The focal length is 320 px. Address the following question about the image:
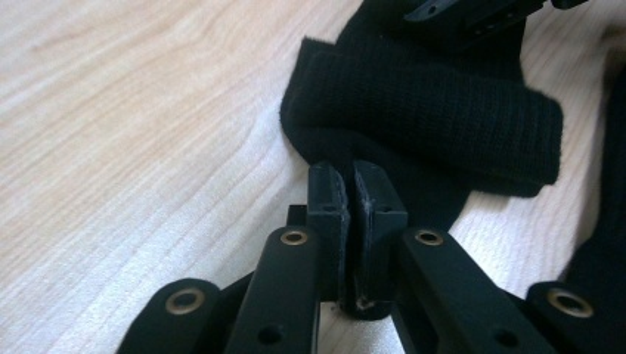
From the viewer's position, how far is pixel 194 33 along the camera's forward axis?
0.466 feet

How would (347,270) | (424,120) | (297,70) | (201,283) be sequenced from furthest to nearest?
(297,70) > (424,120) > (347,270) > (201,283)

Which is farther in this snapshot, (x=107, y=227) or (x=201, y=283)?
(x=107, y=227)

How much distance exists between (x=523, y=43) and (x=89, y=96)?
0.632 feet

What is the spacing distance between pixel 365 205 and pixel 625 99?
0.448ft

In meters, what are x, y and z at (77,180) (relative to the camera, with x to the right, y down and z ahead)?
(-0.084, 0.001, 0.114)

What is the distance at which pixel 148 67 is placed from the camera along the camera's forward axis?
13.4 centimetres

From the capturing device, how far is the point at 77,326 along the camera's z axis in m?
0.096

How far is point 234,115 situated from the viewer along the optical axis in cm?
12.7

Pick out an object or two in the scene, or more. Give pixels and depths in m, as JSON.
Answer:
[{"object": "cloth", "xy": [445, 120], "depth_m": 0.106}]

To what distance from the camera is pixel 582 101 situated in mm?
139

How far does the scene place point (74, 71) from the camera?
132mm

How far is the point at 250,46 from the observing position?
140 mm

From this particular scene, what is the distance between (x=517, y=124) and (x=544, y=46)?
0.095 metres

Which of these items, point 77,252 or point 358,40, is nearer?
point 77,252

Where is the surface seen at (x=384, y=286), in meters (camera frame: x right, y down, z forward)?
(0.018, 0.028, 0.080)

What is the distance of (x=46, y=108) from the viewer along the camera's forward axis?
0.124m

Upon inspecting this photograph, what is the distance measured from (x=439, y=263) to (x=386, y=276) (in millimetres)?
18
